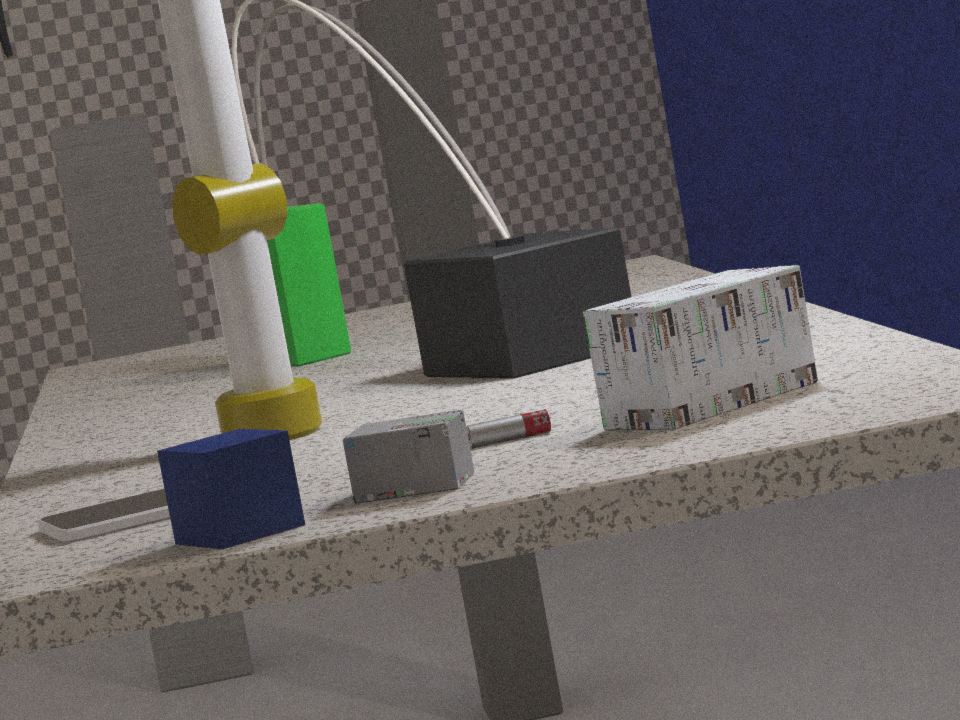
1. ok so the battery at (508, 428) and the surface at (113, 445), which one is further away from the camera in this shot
the surface at (113, 445)
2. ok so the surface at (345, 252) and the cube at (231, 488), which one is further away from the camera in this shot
the surface at (345, 252)
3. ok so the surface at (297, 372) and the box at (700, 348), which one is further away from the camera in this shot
the surface at (297, 372)
